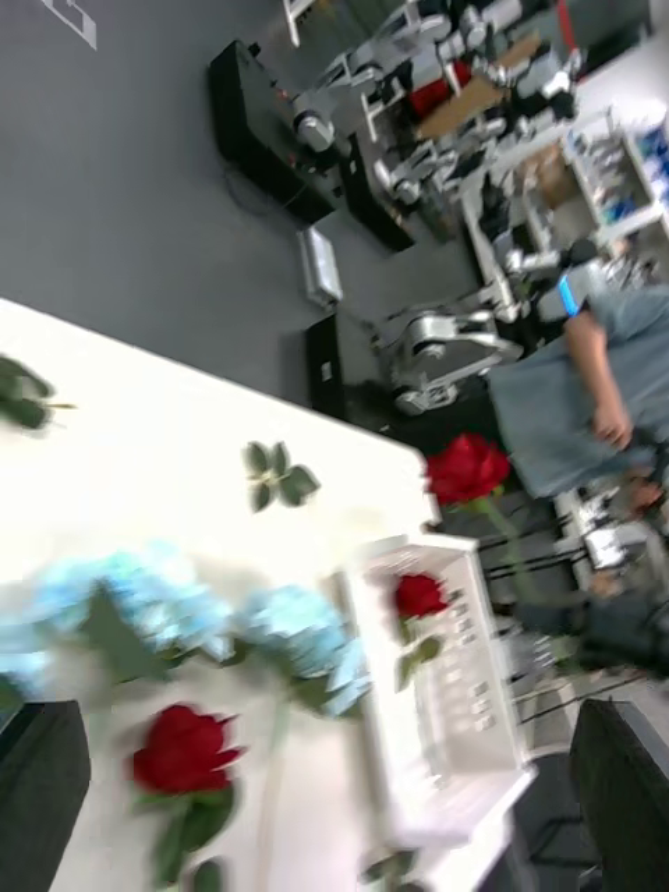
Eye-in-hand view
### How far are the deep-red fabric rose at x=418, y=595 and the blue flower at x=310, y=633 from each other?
29.3 centimeters.

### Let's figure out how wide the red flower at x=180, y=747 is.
7.1 centimeters.

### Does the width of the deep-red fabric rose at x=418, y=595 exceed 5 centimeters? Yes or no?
Yes.

